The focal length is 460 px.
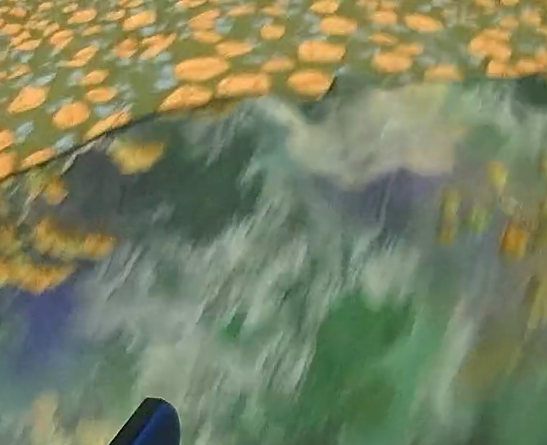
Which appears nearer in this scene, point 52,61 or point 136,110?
point 136,110

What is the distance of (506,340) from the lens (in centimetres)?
16.0

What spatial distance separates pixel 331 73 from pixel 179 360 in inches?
12.68

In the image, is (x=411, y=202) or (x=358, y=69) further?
(x=358, y=69)

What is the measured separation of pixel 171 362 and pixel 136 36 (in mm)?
485

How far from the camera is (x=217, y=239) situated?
0.710 feet

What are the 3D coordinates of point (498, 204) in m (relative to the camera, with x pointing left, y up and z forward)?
(-0.109, 0.011, 0.208)

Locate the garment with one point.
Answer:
(339, 302)

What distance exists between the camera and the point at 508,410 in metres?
0.141

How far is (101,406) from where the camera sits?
0.163 metres

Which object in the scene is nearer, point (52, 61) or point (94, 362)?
point (94, 362)

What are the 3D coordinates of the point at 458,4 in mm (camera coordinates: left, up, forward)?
(-247, 319, 572)

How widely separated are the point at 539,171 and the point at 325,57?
27.8cm

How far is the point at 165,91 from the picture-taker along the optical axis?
423 millimetres

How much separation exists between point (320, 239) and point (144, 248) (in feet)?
0.280

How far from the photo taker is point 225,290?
0.642 feet

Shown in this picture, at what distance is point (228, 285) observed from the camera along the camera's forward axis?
197 millimetres

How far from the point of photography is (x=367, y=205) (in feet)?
0.719
